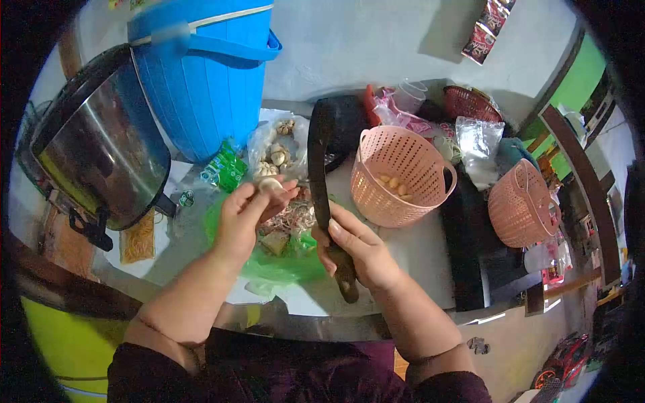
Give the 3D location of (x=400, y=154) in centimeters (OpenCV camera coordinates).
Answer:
(16.5, -12.6, 42.5)

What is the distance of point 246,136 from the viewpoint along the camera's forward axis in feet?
1.27

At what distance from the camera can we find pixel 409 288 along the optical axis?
0.825ft

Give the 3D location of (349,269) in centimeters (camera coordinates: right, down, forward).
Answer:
(3.2, 7.7, 26.9)

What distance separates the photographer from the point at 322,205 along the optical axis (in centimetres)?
23.4

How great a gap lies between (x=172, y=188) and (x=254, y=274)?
0.27 metres

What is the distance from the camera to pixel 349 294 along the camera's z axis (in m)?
0.29

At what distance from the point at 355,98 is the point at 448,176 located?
30.2cm

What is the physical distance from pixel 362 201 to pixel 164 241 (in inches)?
15.13

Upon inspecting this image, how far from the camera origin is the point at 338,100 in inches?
19.02

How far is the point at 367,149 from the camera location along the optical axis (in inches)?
15.81

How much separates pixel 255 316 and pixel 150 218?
28.4cm

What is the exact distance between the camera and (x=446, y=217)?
409 millimetres

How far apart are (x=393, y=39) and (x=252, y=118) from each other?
1.284ft

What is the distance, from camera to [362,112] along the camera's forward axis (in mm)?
456

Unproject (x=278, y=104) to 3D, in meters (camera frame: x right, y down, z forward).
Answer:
(-0.142, -0.327, 0.558)

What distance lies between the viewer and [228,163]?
0.37 m
